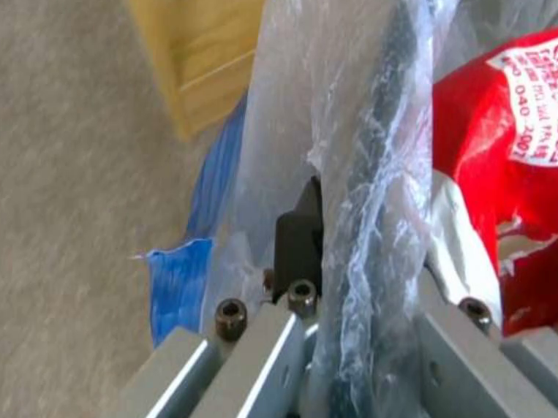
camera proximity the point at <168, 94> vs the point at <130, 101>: The point at <168, 94>
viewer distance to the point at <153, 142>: 39.6 cm
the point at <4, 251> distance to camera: 36.1 cm
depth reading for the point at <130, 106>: 39.9 cm
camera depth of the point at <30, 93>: 38.9 cm
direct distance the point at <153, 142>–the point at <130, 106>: 4.1 cm
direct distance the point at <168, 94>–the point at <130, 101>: 10.5 cm
